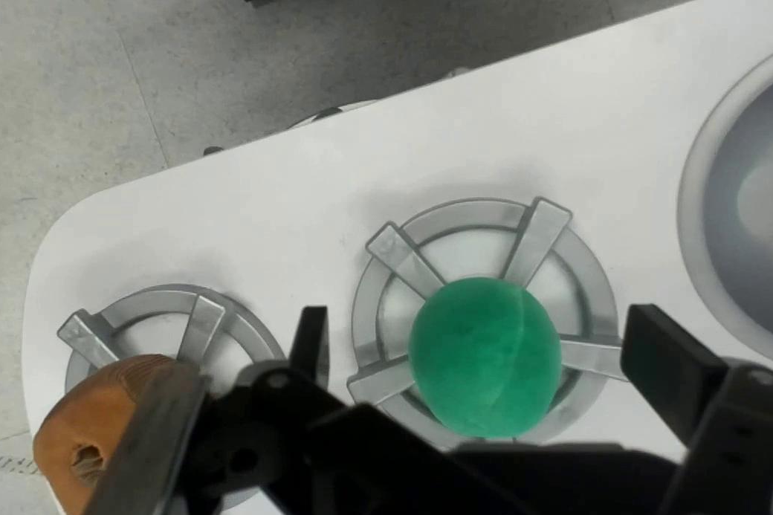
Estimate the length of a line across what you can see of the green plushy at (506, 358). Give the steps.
Actual span ≈ 6.6 cm
Edges: (408, 358), (562, 358)
Apparent span = 562 − 408 = 154 px
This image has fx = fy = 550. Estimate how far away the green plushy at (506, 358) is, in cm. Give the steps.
Depth = focal length × actual span ÷ apparent span = 550 × 6.6 ÷ 154 = 23.6 cm
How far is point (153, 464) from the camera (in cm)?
8.7
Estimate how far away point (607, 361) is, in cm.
27.6
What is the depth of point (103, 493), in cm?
8.2
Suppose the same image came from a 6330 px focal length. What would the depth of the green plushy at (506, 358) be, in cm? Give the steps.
Depth = focal length × actual span ÷ apparent span = 6330 × 6.6 ÷ 154 = 271.3 cm
